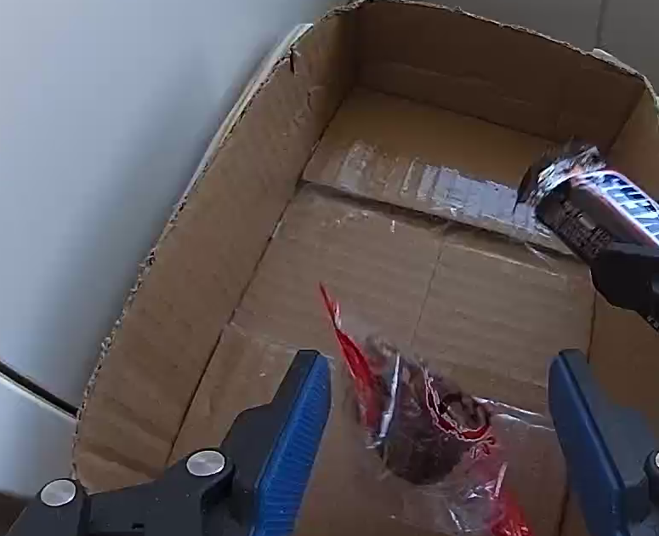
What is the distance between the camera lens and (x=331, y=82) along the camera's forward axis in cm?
26.4

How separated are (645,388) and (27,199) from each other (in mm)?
222

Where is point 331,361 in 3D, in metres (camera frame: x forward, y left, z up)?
(0.213, 0.000, -0.038)

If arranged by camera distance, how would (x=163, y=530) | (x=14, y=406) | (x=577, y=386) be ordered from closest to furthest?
(x=163, y=530)
(x=577, y=386)
(x=14, y=406)

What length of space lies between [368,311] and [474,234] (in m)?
0.06

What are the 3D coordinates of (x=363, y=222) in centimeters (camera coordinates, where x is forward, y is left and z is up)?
(24.6, -1.6, 2.1)

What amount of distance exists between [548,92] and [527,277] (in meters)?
0.10

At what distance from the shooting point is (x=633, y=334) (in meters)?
0.17

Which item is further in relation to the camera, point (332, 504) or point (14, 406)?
point (332, 504)

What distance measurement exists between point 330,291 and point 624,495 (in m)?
0.17

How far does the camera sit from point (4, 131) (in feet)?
0.46

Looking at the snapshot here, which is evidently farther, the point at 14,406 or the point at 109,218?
the point at 109,218

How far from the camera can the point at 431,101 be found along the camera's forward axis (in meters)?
0.28

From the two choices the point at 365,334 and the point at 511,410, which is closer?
the point at 511,410

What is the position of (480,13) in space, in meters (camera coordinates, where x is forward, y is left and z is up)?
(0.607, -0.187, 0.334)

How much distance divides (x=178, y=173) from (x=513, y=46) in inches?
7.40

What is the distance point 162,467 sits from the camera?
18.9cm

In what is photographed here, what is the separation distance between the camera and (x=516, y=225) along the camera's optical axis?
0.24 metres

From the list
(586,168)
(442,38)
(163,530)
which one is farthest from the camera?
(442,38)

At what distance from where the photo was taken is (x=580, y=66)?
0.743ft

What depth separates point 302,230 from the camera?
0.804 feet

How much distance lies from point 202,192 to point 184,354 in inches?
2.40

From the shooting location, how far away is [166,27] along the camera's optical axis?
222mm
